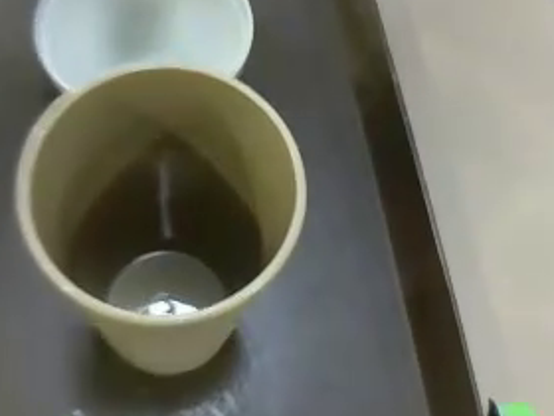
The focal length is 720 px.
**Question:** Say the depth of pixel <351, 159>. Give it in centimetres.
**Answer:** ~42 cm.

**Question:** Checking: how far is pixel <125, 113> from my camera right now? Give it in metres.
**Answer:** ~0.25 m.

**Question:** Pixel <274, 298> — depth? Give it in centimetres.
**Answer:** ~38 cm.

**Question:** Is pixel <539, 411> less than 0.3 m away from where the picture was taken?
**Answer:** No.

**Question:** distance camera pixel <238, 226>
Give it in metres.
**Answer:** ~0.32 m.

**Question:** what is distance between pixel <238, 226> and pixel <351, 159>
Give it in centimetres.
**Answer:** ~12 cm.

